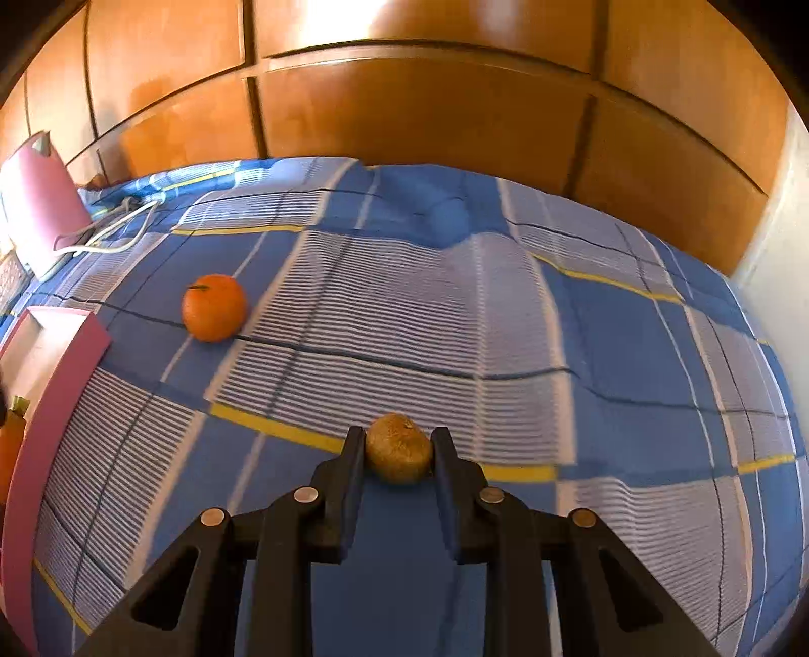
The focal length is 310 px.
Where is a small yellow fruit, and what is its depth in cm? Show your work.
Location: (397, 448)
Edge pixels: (374, 422), (421, 477)
Apparent size = sqrt((421 - 374)**2 + (477 - 422)**2) = 72 px
Real size ~ 2.6 cm
Depth = focal length * real size / apparent size = 310 * 2.6 / 72 = 11.2 cm
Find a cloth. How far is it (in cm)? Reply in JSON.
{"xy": [605, 373], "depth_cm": 15.2}
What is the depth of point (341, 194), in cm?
23.9
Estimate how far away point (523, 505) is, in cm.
7.3
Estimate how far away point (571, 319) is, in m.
0.176
